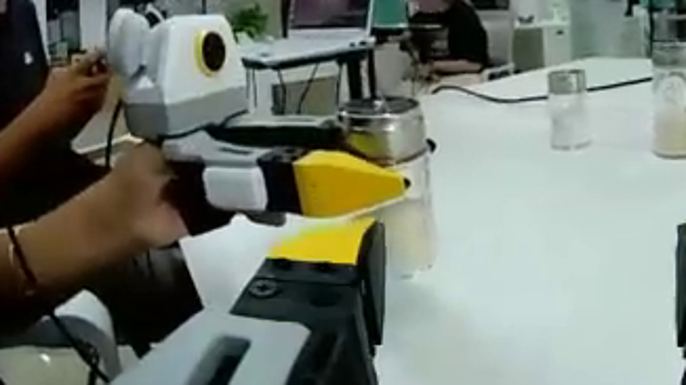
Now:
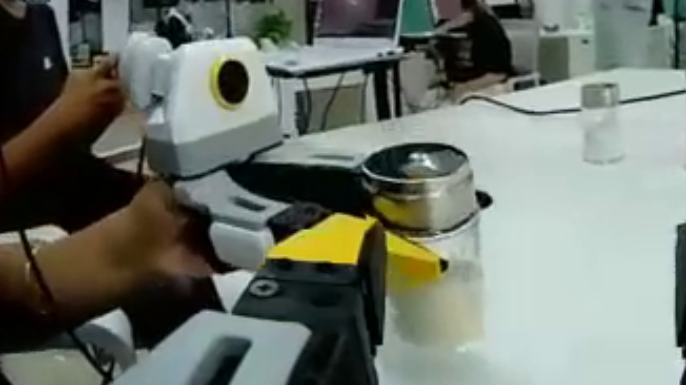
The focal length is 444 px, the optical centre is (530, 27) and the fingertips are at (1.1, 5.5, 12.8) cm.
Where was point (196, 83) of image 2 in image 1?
[182, 50]
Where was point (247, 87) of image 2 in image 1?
[224, 58]
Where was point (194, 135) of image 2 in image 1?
[180, 97]
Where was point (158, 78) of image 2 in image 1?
[145, 50]
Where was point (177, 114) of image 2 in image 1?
[166, 77]
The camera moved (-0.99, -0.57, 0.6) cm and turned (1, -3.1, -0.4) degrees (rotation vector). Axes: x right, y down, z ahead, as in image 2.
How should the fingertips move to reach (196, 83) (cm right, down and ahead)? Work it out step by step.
In image 1: (182, 50)
Lens distortion: too large to triangulate
Depth ≈ 16.4 cm
Right of the camera ≈ -15.7 cm
Down from the camera ≈ 2.6 cm
Offset = (right, down, depth) − fingertips = (-15.7, 2.6, 16.4) − (1.1, 5.5, 12.8) = (-16.8, -2.9, 3.6) cm
Would the fingertips close on that exact spot? no
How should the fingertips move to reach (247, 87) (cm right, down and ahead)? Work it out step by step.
In image 1: (224, 58)
Lens distortion: too large to triangulate
Depth ≈ 19.5 cm
Right of the camera ≈ -14.7 cm
Down from the camera ≈ 3.1 cm
Offset = (right, down, depth) − fingertips = (-14.7, 3.1, 19.5) − (1.1, 5.5, 12.8) = (-15.8, -2.4, 6.7) cm
Would the fingertips close on that exact spot? no
